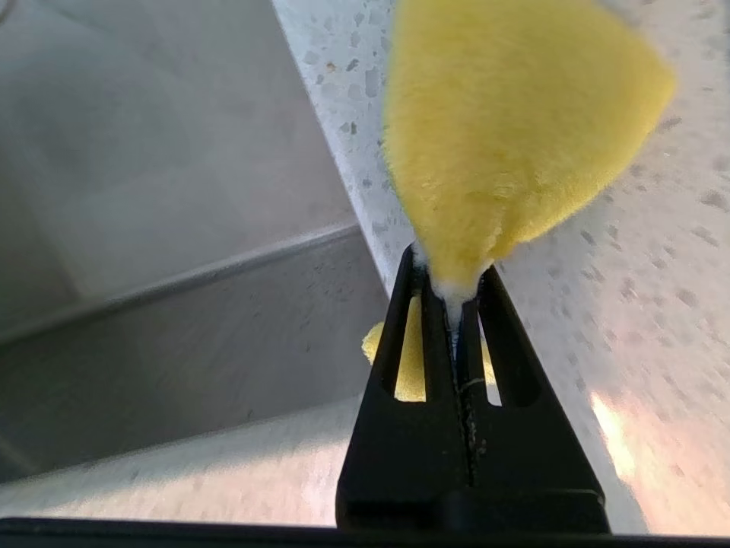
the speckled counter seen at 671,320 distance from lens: 135 millimetres.
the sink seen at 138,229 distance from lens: 394 millimetres.
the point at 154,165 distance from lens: 377 millimetres.
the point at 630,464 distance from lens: 155 millimetres.
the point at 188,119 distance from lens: 361 millimetres.
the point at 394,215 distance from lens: 134 millimetres.
